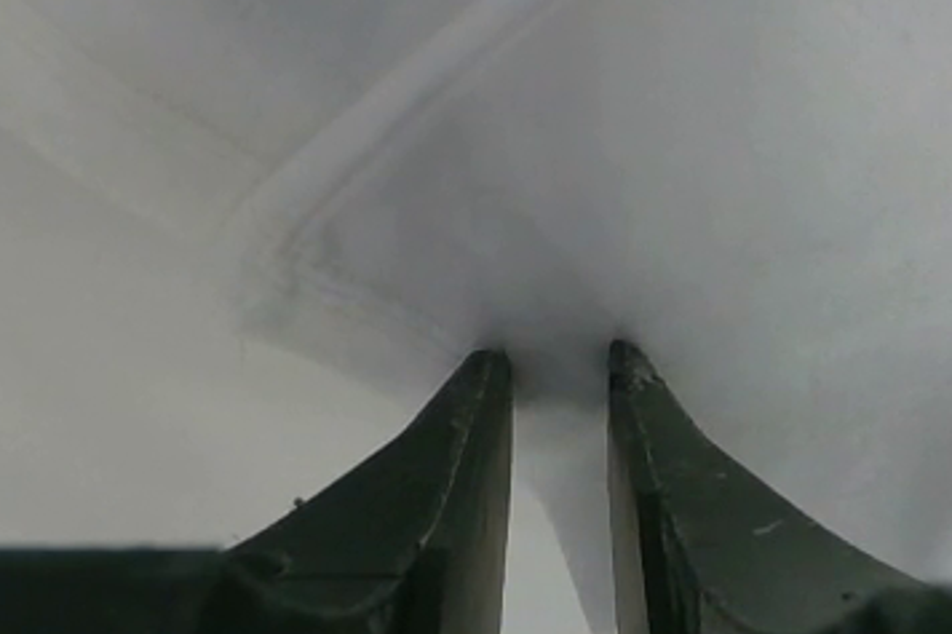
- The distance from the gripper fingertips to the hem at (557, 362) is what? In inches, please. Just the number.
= 0.1
